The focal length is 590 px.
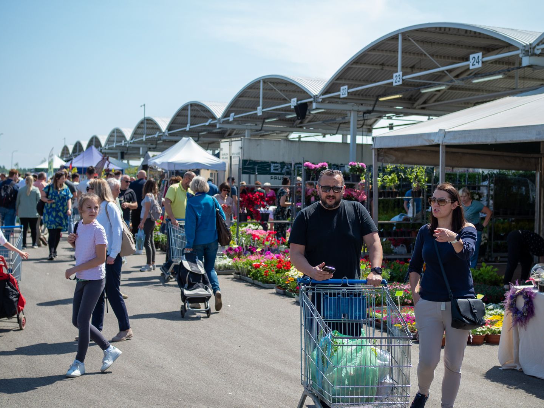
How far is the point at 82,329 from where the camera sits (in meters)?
5.88

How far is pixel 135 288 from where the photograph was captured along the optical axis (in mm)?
10977

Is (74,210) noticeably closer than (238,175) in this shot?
No

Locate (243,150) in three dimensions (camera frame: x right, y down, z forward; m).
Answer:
(-1.19, -2.27, 24.88)

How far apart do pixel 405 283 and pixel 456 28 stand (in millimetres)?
10291

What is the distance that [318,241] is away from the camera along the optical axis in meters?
4.73

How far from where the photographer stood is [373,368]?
13.1 ft

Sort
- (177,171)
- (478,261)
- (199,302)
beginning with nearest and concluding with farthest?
(199,302) < (478,261) < (177,171)

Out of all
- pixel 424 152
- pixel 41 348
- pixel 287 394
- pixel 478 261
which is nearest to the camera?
pixel 287 394

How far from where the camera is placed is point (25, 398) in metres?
5.26

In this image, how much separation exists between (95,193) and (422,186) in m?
11.0

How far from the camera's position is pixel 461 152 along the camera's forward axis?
549 inches

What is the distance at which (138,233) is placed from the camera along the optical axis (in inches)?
564

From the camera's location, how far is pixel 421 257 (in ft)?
15.9

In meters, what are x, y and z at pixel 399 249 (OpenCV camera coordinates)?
(3.17, 1.13, 14.57)

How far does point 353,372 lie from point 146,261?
11106mm

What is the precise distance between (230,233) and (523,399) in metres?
4.95

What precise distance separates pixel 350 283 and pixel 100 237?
285 cm

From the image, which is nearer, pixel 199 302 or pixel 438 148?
pixel 199 302

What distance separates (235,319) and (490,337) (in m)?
3.57

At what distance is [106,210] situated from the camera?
276 inches

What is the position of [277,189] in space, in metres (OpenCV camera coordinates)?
(0.20, -0.59, 23.24)

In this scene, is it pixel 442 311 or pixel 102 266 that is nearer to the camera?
pixel 442 311
